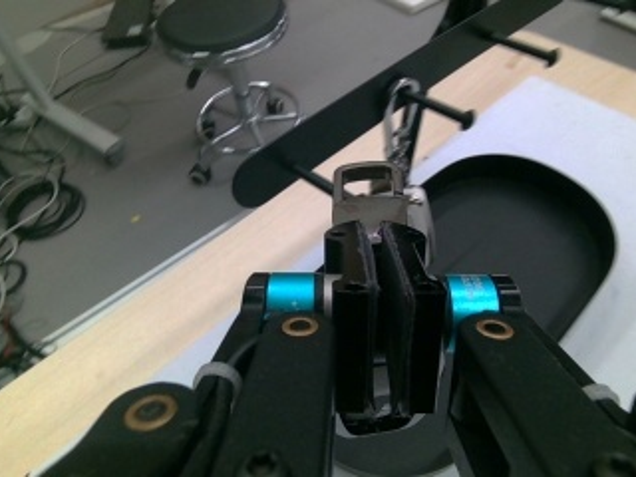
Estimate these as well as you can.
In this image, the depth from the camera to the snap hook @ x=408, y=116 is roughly 21.0 centimetres.
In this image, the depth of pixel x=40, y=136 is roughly 150.1 centimetres.
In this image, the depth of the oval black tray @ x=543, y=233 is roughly 36.3 centimetres.
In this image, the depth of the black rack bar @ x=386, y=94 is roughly 19.7 centimetres.
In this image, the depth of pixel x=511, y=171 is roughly 38.9 centimetres.
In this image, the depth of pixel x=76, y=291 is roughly 113.1 centimetres.
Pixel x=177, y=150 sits 140.9 centimetres from the camera.
